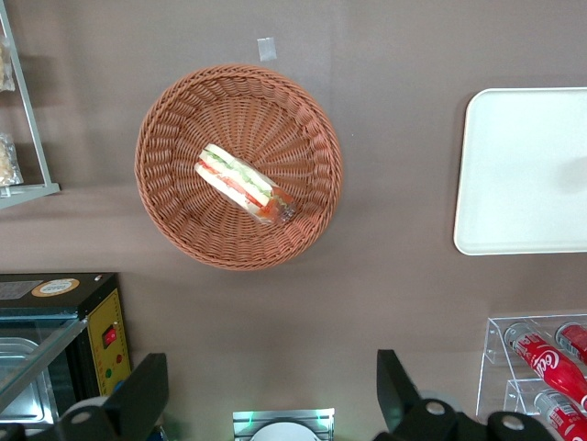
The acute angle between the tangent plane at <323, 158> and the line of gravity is 30 degrees.
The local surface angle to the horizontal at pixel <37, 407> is 14 degrees.
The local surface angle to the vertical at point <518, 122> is 90 degrees.
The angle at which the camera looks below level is 75 degrees.
